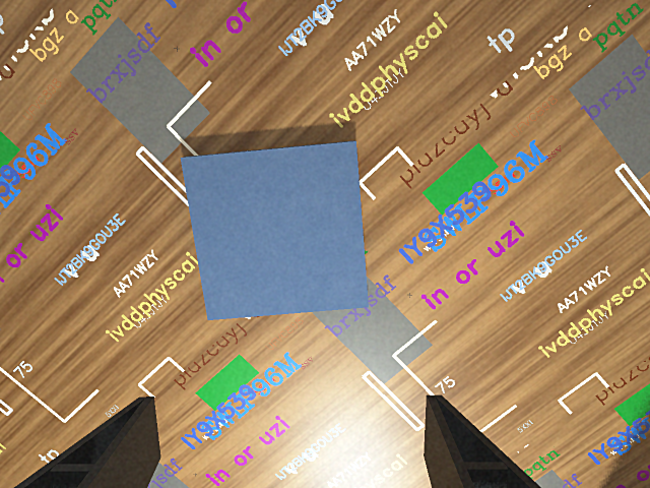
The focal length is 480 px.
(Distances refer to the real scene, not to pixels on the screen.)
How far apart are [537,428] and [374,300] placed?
14.0 cm

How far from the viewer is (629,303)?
11.37 inches

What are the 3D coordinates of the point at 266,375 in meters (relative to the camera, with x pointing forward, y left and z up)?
(0.305, 0.037, -0.083)

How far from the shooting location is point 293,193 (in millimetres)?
266

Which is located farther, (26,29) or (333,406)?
(333,406)

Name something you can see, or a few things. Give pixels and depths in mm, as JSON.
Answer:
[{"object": "tile", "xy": [277, 230], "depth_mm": 272}]

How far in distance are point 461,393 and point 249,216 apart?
0.572ft

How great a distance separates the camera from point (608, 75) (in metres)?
0.256

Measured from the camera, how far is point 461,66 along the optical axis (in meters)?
0.256

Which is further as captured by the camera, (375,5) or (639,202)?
(639,202)

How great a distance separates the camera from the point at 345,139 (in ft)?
0.873

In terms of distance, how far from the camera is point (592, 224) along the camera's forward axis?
0.277 metres

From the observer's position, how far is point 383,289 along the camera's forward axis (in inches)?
11.36

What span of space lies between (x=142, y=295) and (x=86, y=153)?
88 millimetres

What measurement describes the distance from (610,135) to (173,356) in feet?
0.940

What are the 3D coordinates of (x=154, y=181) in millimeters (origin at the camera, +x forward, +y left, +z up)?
(274, 97, 36)

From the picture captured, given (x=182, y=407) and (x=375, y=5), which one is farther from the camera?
(x=182, y=407)

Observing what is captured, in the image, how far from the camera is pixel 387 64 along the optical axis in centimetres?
25.6
